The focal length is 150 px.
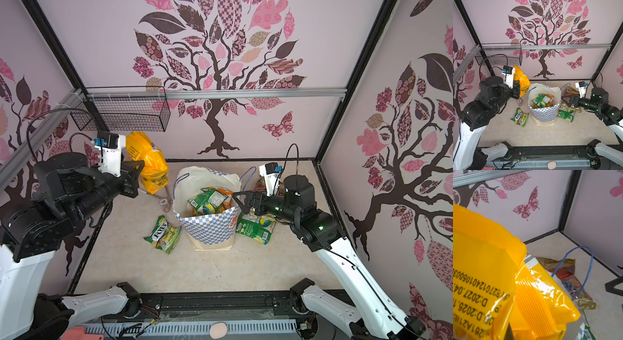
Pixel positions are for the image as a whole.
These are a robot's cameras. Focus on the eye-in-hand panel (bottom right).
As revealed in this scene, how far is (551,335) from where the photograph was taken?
118 mm

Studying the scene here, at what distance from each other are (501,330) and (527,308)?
0.123ft

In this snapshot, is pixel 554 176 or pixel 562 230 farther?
pixel 562 230

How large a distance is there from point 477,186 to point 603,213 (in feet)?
2.11

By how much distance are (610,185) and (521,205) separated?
41.4cm

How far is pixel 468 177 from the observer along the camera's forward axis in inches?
19.42

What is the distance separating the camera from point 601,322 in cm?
68.5

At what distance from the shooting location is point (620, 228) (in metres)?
0.85

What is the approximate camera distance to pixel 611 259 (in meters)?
0.95

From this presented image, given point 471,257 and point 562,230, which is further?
point 562,230

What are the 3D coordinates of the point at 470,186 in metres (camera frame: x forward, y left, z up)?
(0.545, 0.268, 0.258)

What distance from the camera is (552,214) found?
1.00 meters

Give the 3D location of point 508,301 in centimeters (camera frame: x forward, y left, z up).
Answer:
(7.4, 1.5, -2.1)

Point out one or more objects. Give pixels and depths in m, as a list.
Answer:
- yellow-orange packet (461, 267): 0.068 m

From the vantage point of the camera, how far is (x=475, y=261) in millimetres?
71

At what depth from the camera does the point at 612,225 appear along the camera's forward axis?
873 millimetres

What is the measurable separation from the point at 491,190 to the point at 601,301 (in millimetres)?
645

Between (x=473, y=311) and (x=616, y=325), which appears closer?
(x=473, y=311)
